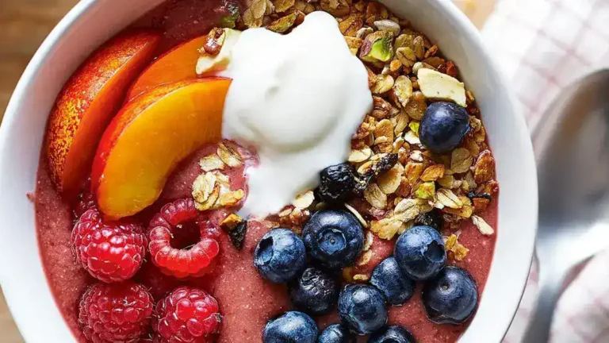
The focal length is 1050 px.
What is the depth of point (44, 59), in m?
0.268
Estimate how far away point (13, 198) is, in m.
0.275
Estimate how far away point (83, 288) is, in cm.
28.2
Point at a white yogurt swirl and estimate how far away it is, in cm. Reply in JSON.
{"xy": [293, 107], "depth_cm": 27.6}
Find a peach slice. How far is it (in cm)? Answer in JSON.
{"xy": [92, 105], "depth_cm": 27.3}
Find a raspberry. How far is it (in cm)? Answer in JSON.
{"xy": [174, 254], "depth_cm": 27.0}
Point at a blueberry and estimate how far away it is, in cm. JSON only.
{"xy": [334, 238], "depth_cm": 27.0}
